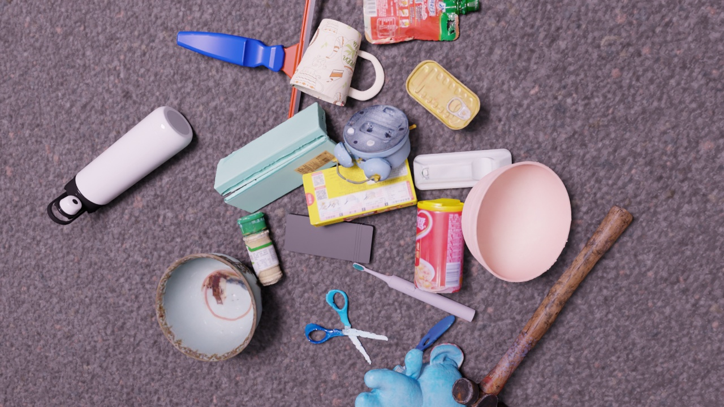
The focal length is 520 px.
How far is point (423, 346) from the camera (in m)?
0.755
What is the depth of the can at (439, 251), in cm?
71.4
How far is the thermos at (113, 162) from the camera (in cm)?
79.1
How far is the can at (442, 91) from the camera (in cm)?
69.3
